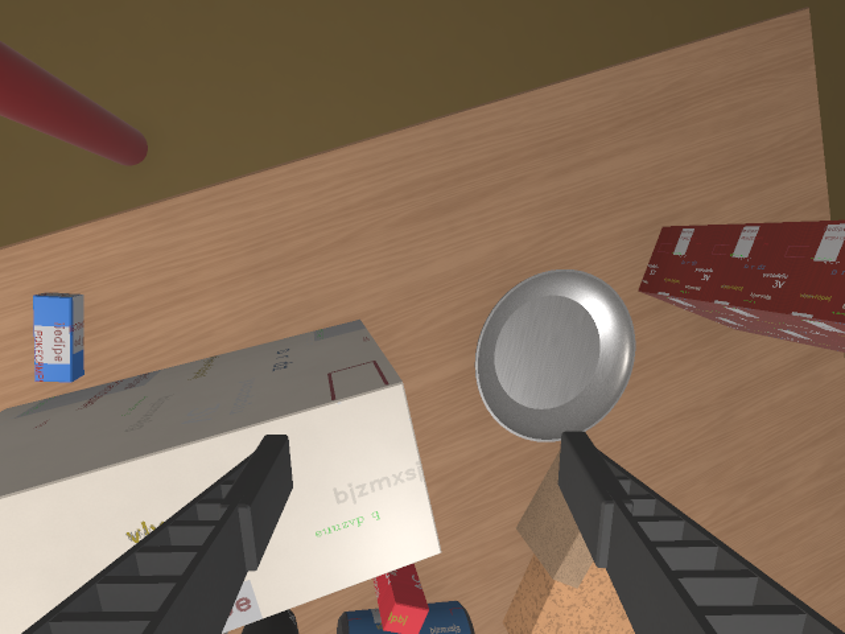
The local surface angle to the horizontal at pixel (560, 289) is 24°.
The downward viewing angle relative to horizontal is 73°.
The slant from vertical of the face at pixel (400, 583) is 0°.
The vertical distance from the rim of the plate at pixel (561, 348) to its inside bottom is 1.7 centimeters.
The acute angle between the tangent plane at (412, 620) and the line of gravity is 90°.
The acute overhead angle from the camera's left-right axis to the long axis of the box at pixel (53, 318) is 84°.
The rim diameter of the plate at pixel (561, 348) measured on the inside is 15.0 centimeters.
